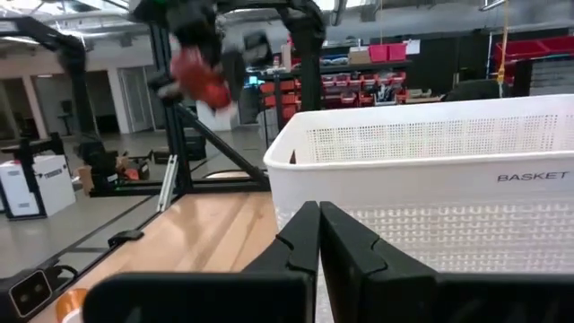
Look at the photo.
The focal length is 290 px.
> Tell me the distance from the camera to the spot seen at 202,76. A rough figure will do.
The depth is 38 centimetres.
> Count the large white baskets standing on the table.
One basket
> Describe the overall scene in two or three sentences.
The view looks across a wooden tabletop in an indoor workshop or lab, with dark gripper fingers in the foreground. A large white perforated basket stands on the right, and a blurry black robot arm or similar mechanism with something red is at the upper left. Behind them are a black metal frame, shelves with red bins, and a grey floor.
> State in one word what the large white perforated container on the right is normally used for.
Storage
